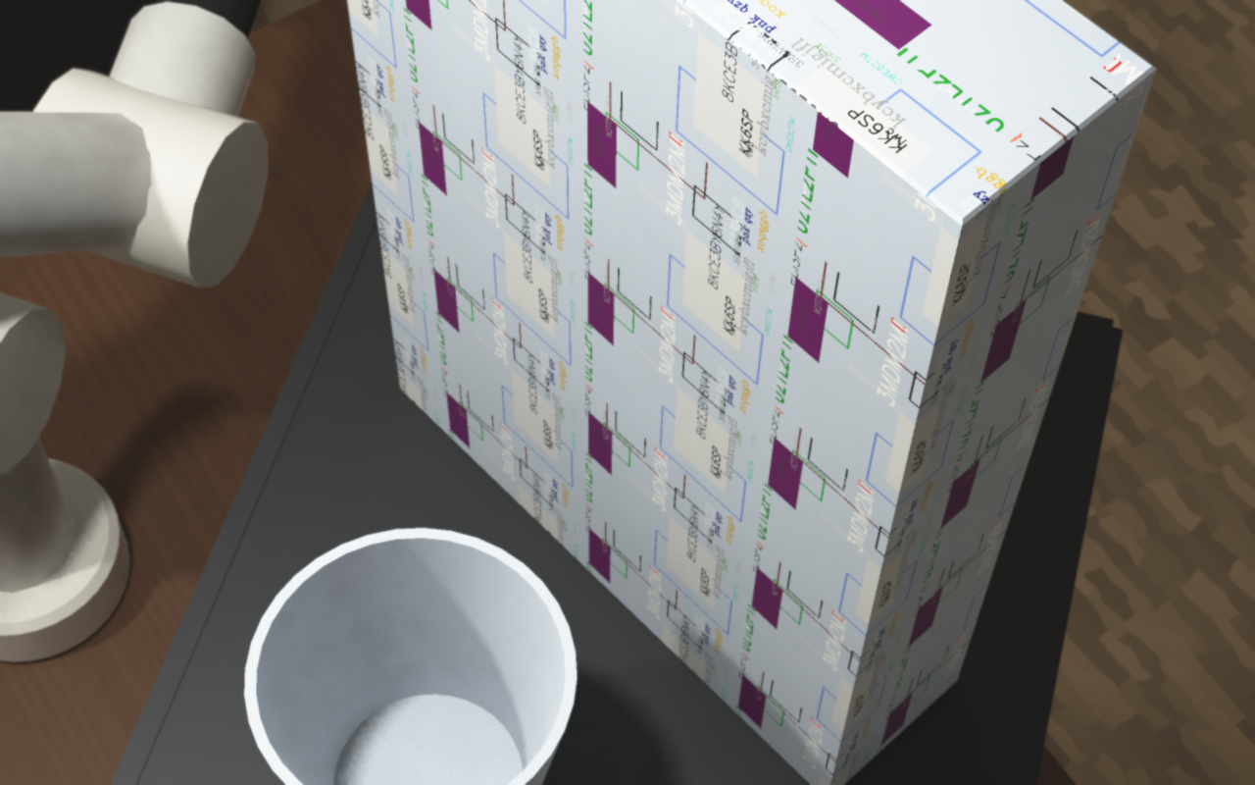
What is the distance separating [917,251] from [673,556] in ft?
0.72

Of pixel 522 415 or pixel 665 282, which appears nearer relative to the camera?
pixel 665 282

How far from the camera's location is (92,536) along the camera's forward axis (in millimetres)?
1006

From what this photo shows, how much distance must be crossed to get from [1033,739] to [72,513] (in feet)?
1.68

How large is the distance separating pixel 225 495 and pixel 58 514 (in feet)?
0.33

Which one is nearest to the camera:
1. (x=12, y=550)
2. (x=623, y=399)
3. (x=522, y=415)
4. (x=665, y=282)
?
(x=665, y=282)

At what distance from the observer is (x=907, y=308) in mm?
454

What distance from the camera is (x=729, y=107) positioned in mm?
460

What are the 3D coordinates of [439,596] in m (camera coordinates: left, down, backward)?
(0.054, 0.059, -0.638)

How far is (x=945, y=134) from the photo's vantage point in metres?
0.43

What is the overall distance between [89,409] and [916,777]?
21.91 inches

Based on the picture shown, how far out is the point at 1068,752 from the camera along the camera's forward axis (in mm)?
1839

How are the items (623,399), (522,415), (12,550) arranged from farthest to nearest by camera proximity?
(12,550)
(522,415)
(623,399)

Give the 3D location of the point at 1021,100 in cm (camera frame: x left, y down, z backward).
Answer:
(-7.8, -5.8, -43.6)

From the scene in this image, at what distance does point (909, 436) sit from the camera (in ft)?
1.59

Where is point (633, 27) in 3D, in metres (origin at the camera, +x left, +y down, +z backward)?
(-0.001, -0.078, -0.471)

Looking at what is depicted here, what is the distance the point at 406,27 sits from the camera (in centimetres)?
56.1

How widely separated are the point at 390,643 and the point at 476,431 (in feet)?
0.28

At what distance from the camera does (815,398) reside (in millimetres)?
510

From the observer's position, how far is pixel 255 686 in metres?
0.59

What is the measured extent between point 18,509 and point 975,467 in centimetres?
53.2

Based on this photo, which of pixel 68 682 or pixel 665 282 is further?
pixel 68 682
